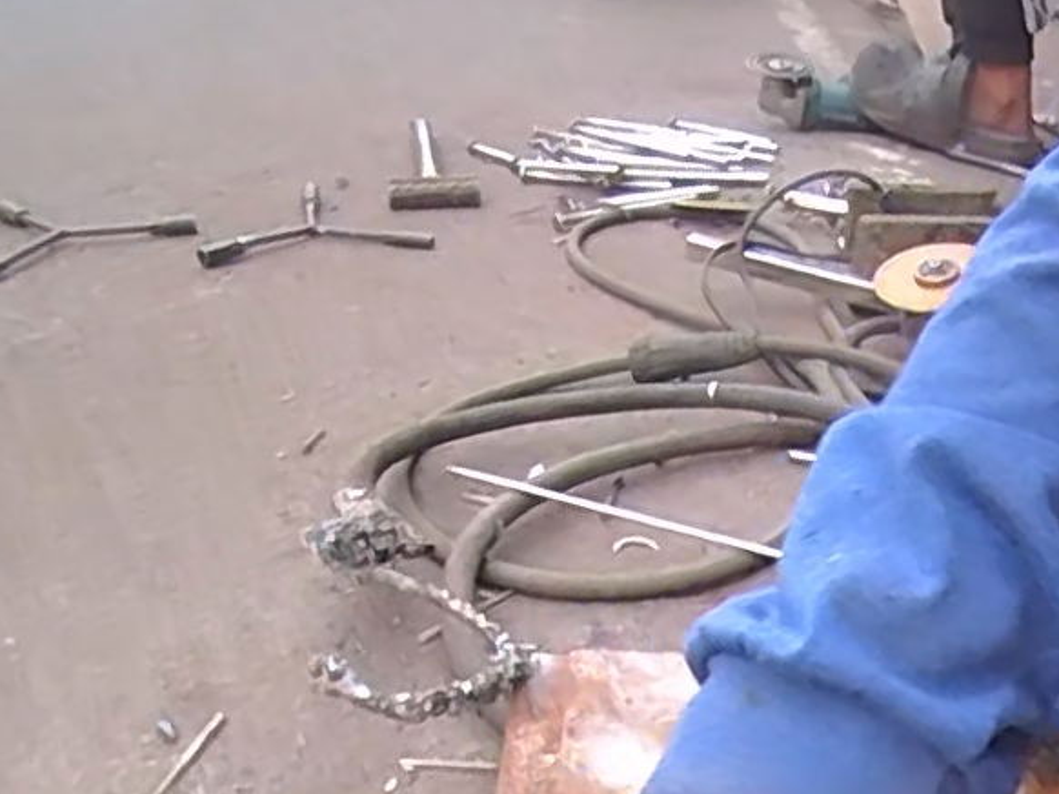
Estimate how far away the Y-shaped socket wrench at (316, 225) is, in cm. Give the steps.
Opposite edges: (196, 255), (433, 235)
Physical size across the line of sight ≈ 24.1 cm
Size in pixels = √((433 - 196)² + (255 - 235)²) = 238 px
Focal length ≈ 1120 px
Depth = focal length × physical size / size in pixels = 1120 × 24.1 / 238 = 113.4 cm
